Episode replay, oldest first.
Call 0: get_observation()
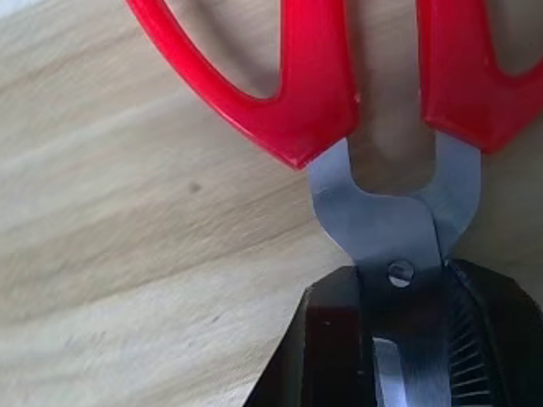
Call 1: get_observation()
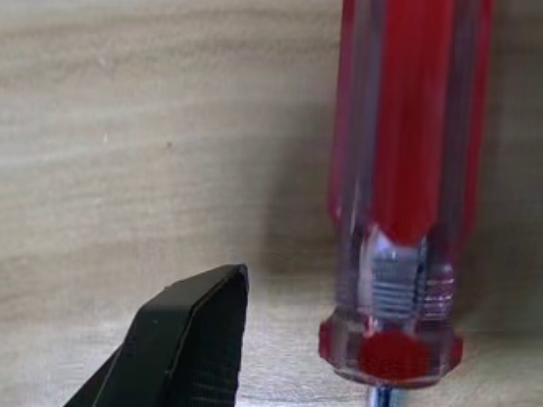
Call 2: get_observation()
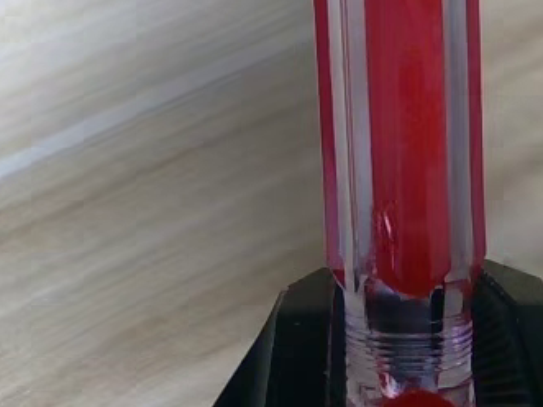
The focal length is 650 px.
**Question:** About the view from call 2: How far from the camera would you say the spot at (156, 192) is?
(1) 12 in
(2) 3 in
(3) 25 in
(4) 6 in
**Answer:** 4

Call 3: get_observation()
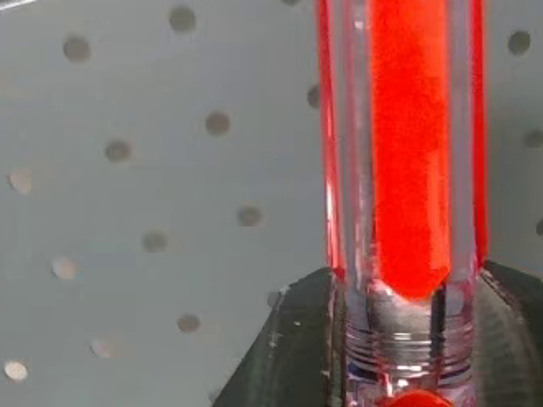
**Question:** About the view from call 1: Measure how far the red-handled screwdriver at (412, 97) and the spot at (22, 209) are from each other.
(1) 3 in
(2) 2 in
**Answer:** 1

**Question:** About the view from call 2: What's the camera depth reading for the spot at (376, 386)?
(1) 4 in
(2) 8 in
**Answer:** 1

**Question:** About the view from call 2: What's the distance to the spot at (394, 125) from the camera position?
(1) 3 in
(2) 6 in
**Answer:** 1

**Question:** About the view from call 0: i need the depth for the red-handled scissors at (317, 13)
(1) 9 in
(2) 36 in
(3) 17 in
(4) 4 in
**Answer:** 4

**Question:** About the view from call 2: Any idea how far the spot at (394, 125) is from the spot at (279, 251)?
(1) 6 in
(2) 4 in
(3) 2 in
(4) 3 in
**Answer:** 4

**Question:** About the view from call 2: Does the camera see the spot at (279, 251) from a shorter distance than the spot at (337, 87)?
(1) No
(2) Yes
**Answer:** 1

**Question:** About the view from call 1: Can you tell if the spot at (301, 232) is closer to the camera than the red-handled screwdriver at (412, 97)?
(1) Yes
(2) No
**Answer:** 2

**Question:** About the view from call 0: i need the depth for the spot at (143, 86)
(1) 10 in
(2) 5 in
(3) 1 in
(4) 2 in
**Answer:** 2

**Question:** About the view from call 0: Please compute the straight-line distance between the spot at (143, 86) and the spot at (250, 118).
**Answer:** 1 in

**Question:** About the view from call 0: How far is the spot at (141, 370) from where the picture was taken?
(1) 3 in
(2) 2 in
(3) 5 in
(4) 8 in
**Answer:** 3

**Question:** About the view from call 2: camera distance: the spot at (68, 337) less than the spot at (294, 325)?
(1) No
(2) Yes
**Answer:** 1

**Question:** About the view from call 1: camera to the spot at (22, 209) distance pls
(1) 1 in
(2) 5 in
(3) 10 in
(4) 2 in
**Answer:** 2

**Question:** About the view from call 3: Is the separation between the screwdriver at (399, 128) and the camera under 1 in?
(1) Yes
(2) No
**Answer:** 2

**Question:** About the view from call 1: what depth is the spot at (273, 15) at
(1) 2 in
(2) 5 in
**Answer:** 2

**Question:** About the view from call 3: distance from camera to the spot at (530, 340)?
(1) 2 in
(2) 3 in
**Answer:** 2

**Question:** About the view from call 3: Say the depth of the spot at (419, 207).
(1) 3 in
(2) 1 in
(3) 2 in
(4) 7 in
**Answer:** 1

